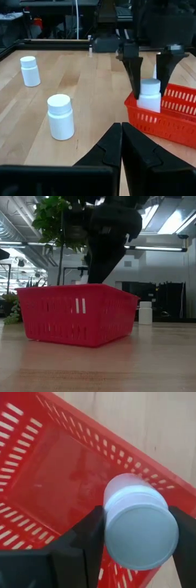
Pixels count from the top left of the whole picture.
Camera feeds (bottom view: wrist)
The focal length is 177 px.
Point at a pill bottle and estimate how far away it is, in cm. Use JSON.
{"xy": [139, 527], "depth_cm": 7.7}
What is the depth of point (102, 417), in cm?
16.3
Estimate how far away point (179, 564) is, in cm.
7.6
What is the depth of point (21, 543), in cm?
13.4
